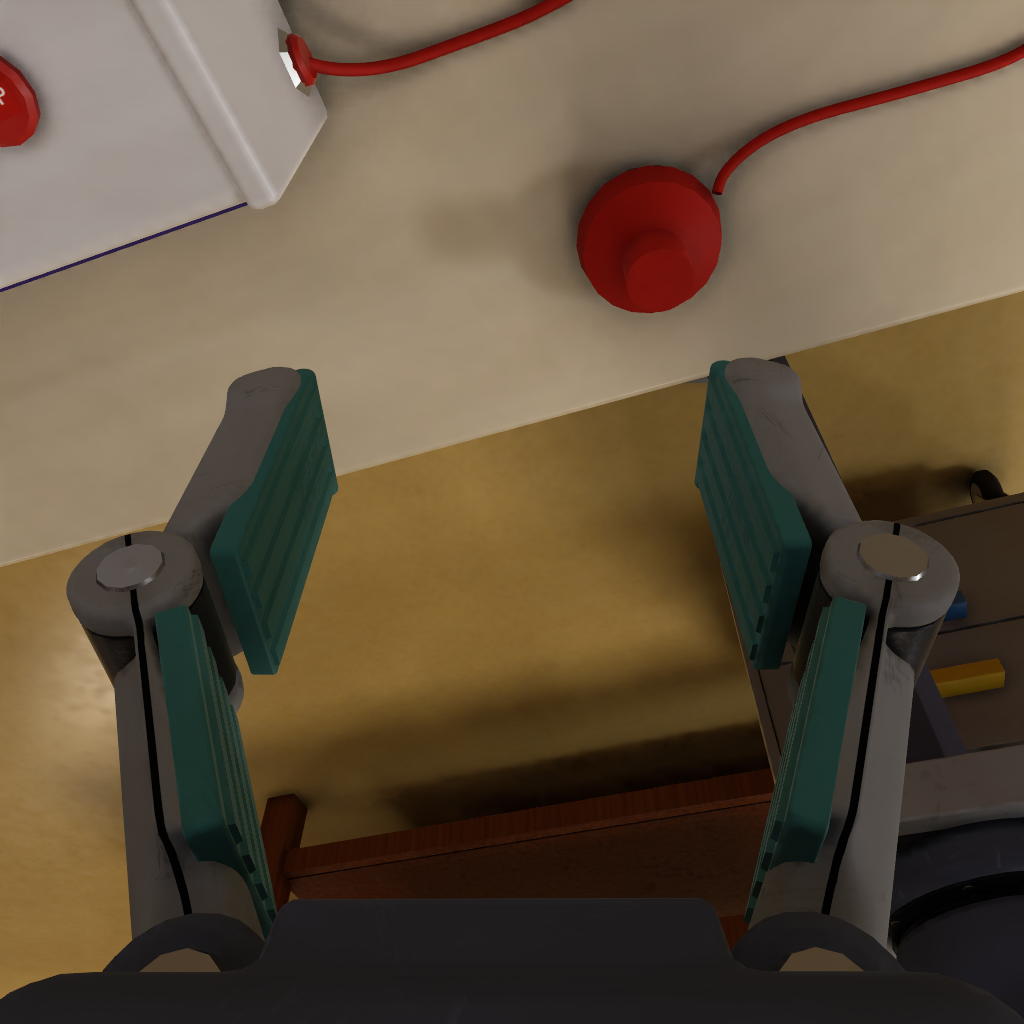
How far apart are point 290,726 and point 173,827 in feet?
6.79

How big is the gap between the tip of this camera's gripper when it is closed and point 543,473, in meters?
1.39

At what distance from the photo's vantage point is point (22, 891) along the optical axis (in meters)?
2.59

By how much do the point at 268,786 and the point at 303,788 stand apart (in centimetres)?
8.9

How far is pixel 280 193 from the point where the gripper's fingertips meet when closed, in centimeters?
15.0

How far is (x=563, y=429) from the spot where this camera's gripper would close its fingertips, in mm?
1337

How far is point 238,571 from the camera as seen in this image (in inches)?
4.18

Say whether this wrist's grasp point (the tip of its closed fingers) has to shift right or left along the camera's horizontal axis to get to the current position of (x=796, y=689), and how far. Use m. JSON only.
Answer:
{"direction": "right", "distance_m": 0.037}

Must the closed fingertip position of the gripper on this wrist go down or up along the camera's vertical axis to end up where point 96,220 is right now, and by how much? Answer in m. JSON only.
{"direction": "up", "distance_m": 0.076}

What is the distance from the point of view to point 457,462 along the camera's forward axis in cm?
151.2

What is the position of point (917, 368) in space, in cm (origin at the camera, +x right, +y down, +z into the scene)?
(65.6, -23.2, 138.0)

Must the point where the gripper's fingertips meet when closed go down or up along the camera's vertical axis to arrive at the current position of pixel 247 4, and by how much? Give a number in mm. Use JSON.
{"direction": "up", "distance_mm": 142}

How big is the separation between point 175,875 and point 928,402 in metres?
1.54

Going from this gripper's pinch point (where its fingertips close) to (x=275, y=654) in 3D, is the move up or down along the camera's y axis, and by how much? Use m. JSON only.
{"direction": "down", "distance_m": 0.027}

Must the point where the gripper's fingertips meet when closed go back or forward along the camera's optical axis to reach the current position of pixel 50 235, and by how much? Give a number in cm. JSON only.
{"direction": "forward", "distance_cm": 11.1}

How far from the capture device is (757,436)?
0.390 ft

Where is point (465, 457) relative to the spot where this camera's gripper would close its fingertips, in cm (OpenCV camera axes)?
(-8.2, -8.8, 136.9)

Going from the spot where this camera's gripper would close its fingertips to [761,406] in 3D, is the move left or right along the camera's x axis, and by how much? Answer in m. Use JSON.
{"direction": "right", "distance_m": 0.036}

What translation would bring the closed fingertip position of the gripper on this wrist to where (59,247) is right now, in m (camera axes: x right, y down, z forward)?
(-0.133, -0.070, 0.114)

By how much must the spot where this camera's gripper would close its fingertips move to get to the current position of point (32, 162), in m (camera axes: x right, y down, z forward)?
(-0.131, -0.087, 0.096)
